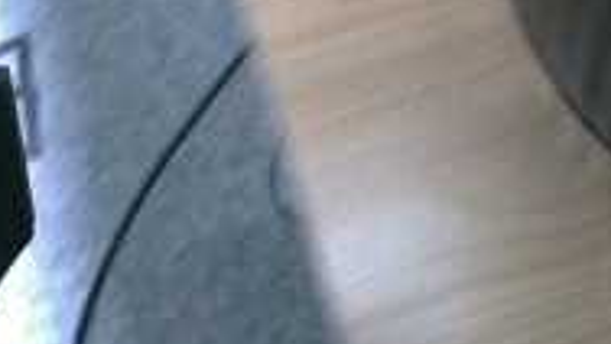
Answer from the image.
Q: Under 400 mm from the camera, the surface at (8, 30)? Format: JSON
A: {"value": false}
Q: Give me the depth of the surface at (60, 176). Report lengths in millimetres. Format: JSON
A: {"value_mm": 951}
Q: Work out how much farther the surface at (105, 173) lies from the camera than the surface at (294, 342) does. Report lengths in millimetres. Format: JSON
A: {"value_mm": 127}
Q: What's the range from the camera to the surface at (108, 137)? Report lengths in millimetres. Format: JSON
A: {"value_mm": 947}
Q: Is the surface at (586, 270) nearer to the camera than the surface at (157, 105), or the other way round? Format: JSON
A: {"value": "surface at (586, 270)"}
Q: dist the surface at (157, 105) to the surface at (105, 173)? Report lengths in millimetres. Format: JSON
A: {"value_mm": 111}
